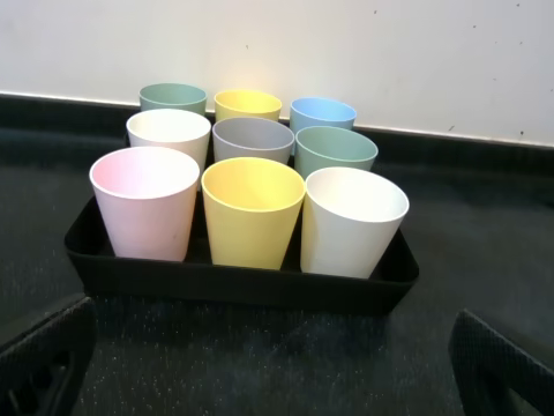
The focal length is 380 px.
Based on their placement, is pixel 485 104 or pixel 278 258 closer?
pixel 278 258

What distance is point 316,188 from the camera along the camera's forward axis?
11.71 inches

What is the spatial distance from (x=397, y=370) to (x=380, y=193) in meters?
0.127

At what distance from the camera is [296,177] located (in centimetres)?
28.2

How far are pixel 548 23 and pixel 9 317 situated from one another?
0.613m

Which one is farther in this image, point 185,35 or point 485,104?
point 485,104

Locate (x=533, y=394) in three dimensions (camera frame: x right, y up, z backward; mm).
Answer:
(44, -32, -66)

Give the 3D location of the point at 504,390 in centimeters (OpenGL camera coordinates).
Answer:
(4.4, -3.5, -7.4)

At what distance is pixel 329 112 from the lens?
0.458m

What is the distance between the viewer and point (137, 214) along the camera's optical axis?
0.242 m

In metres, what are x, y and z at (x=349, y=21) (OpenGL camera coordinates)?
(0.081, 0.211, -0.428)

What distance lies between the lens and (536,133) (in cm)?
52.1

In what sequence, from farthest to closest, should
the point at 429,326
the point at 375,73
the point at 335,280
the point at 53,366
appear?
the point at 375,73
the point at 429,326
the point at 335,280
the point at 53,366

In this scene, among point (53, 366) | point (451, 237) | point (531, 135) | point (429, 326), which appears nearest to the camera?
point (53, 366)

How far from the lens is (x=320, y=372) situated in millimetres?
249

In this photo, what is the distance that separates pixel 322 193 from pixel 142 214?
0.140m

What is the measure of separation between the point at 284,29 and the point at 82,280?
339 mm

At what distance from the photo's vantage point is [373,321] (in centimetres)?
29.3

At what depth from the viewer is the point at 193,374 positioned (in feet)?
0.767

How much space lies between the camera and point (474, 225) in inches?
17.06

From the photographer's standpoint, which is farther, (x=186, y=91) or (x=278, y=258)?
(x=186, y=91)

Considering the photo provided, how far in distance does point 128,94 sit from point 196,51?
0.352 feet

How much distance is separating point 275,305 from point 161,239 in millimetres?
100
